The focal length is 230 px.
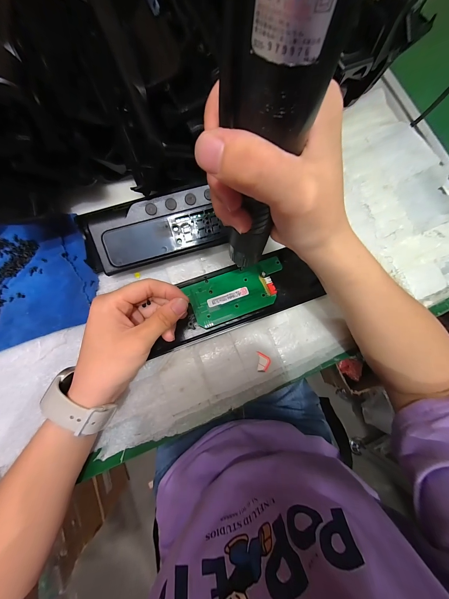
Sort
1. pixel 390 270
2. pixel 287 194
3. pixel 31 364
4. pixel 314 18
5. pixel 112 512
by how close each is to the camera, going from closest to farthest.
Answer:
pixel 314 18, pixel 287 194, pixel 31 364, pixel 390 270, pixel 112 512

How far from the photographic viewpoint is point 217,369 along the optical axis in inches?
10.13

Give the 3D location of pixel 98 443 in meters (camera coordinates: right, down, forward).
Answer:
(-0.134, 0.154, 0.243)

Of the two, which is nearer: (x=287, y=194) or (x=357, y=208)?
(x=287, y=194)

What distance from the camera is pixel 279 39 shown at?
6.6 centimetres

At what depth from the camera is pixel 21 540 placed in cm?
18.0

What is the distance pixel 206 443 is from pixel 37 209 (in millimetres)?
380

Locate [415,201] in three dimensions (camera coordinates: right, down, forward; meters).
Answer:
(0.258, -0.132, 0.307)

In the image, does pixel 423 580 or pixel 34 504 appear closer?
pixel 423 580

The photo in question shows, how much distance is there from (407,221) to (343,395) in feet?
3.036

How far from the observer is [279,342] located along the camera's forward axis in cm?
26.9

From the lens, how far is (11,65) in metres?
0.187

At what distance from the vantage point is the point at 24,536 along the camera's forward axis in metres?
0.181

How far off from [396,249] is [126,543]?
50.65 inches

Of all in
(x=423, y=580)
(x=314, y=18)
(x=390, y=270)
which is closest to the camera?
(x=314, y=18)

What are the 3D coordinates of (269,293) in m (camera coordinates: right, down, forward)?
(0.052, -0.007, 0.263)

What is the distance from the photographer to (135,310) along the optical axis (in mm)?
228

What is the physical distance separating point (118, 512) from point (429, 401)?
114.6 cm

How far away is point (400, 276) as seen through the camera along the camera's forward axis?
291mm

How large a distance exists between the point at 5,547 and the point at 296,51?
1.127ft

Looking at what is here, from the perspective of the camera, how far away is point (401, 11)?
223 mm

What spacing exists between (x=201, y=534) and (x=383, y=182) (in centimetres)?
46.6

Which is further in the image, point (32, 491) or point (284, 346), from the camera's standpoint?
point (284, 346)
